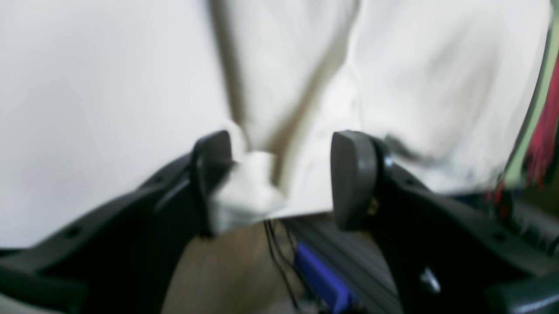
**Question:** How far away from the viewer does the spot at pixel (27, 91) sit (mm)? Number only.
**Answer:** 89

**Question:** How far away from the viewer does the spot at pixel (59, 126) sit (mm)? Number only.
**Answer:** 99

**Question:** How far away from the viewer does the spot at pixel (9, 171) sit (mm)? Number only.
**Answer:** 93

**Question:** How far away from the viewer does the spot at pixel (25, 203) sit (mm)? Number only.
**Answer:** 101

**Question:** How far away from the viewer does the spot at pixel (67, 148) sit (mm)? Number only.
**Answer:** 103

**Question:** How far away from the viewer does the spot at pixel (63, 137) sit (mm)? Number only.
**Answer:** 101

